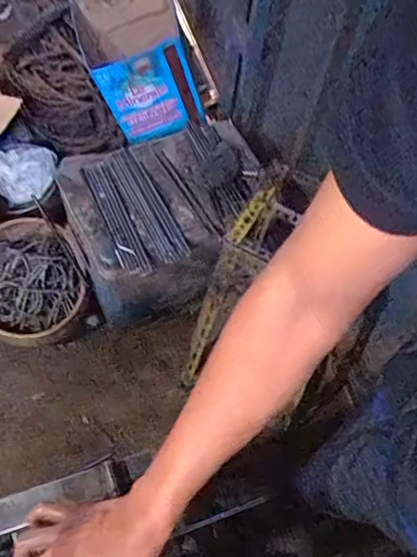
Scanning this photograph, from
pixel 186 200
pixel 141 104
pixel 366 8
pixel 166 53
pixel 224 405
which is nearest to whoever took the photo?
pixel 224 405

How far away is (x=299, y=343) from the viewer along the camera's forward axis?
38.5 cm

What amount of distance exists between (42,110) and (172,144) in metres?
0.757

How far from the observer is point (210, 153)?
1342 millimetres

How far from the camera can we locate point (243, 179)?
1.326m

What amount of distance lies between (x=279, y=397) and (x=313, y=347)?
0.174 feet

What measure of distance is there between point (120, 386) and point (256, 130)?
0.830 m

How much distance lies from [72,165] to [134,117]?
390 millimetres

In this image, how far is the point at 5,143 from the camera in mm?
1623

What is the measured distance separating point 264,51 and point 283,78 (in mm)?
85

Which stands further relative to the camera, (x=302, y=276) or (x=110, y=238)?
(x=110, y=238)

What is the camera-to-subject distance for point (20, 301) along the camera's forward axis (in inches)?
52.86

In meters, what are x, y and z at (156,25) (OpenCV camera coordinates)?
(-0.188, -0.881, 1.972)

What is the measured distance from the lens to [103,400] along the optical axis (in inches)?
52.97

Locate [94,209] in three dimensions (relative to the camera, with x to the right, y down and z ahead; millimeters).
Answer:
(-268, -156, 1228)

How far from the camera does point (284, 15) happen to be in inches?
56.04

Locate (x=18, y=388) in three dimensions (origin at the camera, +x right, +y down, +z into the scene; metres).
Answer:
(-0.509, 0.295, 1.321)

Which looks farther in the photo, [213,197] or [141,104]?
[141,104]

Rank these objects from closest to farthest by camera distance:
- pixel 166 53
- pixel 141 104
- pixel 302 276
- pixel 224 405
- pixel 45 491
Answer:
pixel 302 276, pixel 224 405, pixel 45 491, pixel 166 53, pixel 141 104

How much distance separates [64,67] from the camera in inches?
69.31

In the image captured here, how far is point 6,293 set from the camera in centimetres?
134.2

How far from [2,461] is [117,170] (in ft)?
2.569

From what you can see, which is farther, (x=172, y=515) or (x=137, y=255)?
(x=137, y=255)
